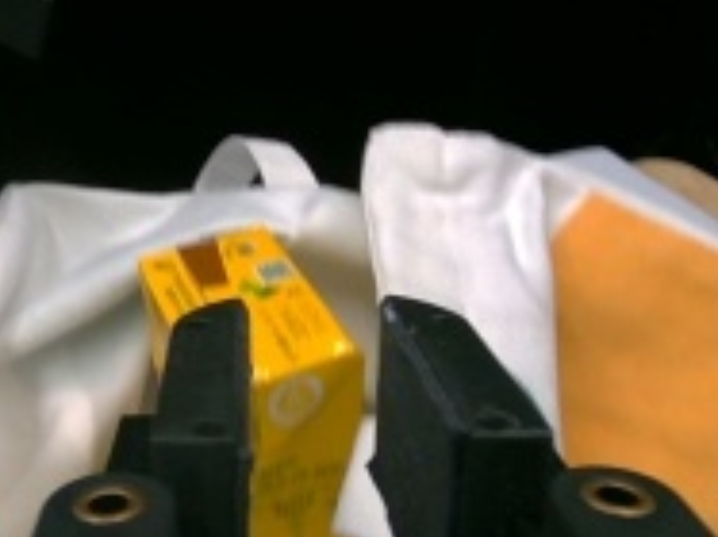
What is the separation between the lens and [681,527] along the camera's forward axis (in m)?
0.069

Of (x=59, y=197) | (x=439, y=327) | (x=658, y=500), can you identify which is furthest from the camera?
(x=59, y=197)

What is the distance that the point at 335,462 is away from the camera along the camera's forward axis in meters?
0.215

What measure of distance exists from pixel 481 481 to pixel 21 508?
0.205 metres

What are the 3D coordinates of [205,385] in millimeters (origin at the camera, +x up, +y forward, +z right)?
(-12, 83, -16)

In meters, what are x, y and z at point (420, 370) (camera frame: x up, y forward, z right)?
(-0.011, 0.088, 0.006)

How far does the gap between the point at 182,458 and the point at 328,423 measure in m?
0.137

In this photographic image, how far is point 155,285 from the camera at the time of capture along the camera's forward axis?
0.219 metres

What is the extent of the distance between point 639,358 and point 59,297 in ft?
0.583

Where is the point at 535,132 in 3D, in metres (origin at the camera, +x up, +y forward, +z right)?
(0.219, 1.415, 0.279)

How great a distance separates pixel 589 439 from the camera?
24.5cm

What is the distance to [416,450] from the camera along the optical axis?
0.284 feet

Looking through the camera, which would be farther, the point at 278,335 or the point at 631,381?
the point at 631,381

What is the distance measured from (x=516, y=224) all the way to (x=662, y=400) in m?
0.067

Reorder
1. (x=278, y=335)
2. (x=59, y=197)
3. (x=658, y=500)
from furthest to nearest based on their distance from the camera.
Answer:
(x=59, y=197), (x=278, y=335), (x=658, y=500)

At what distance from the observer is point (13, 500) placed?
0.237 m

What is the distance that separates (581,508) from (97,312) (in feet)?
0.716

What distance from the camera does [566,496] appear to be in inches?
2.84

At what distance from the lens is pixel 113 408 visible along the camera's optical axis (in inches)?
10.32

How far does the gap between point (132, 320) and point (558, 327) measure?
0.432 feet

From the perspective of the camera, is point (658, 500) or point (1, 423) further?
point (1, 423)

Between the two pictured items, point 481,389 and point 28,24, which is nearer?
point 481,389

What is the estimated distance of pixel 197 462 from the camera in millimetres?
72
